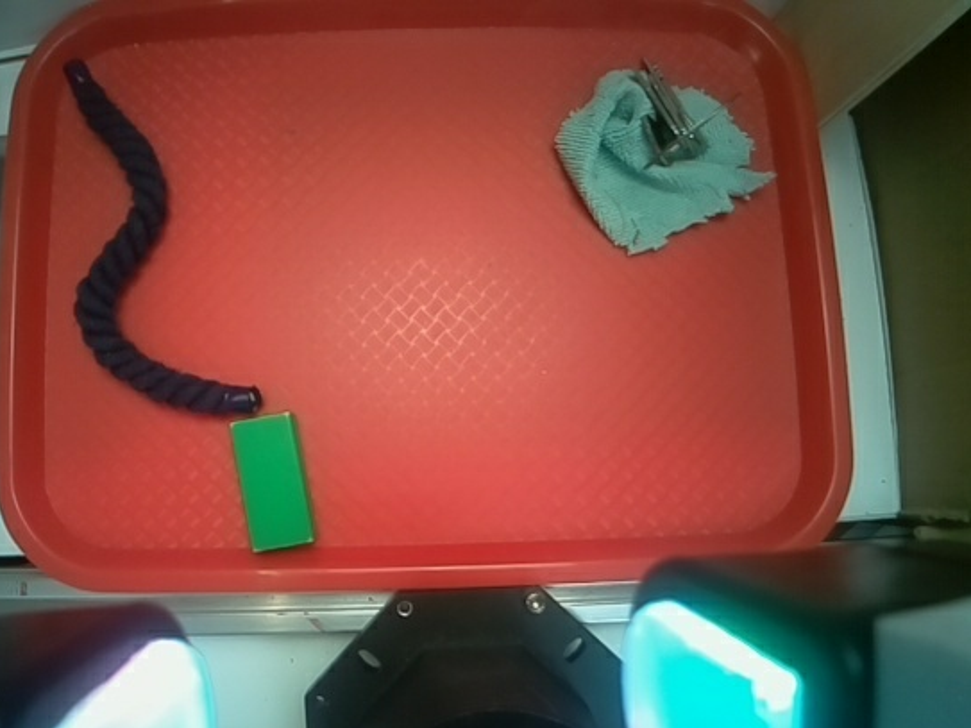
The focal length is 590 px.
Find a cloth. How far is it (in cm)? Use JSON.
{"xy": [653, 170], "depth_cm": 28.1}
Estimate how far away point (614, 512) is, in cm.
28.6
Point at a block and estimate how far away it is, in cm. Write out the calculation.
Position in the image: (272, 482)
Endpoints: (261, 418), (285, 550)
Size in the image = √((285 - 261)² + (550 - 418)²) = 134 px
Actual size ≈ 6.1 cm
Distance = focal length · actual size / size in the image = 590 · 6.1 / 134 = 26.9 cm
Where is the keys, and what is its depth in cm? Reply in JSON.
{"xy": [666, 120], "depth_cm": 28.1}
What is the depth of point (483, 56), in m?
0.297
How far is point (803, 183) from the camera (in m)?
0.281
